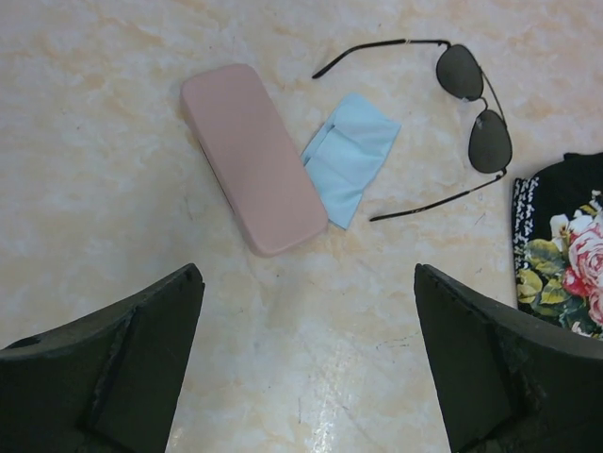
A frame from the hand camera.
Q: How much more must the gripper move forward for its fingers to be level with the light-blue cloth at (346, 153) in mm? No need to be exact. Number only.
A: 197
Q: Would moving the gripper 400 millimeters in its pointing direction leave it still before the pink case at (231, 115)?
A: No.
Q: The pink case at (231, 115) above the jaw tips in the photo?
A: Yes.
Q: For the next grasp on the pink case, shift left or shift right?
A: left
